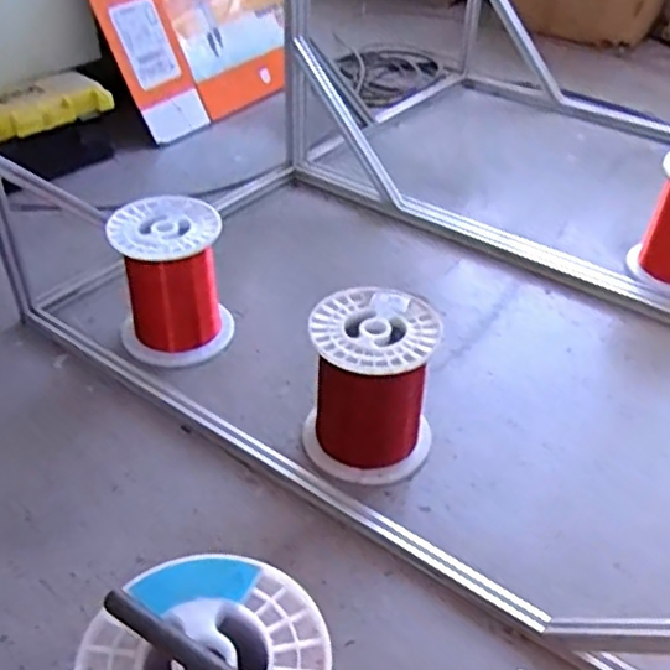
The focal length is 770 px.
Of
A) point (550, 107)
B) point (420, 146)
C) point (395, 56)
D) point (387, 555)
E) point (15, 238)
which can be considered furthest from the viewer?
point (395, 56)

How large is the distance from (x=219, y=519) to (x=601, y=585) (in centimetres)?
55.7

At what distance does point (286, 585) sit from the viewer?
55.4cm

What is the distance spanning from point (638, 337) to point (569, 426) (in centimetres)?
30.2

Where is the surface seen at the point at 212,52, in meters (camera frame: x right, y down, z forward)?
(-0.345, -0.781, 2.259)

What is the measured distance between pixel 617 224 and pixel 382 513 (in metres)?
1.048

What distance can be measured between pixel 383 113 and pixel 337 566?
1.497 meters

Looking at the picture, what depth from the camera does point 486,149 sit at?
212.9 centimetres

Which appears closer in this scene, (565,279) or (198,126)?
(565,279)

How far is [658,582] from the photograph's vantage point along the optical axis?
1.077 metres

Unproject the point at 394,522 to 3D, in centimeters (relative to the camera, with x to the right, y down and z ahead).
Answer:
(9.1, 28.7, 116.4)

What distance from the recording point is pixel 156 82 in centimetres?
201.5

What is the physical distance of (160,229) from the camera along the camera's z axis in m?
1.347

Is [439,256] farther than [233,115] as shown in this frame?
No

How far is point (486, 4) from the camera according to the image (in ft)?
7.577

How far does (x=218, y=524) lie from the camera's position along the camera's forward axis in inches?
43.81

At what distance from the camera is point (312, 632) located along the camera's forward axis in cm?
52.7

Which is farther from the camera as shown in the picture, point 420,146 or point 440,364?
point 420,146

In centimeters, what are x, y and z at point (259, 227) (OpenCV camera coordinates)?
(-17.5, -24.4, 181.7)

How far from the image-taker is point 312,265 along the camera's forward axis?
1.716m

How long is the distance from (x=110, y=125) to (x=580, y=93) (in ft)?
4.372

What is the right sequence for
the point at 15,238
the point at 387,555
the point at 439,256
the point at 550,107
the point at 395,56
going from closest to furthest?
the point at 387,555 → the point at 15,238 → the point at 439,256 → the point at 550,107 → the point at 395,56

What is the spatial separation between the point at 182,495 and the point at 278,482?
15.2 centimetres
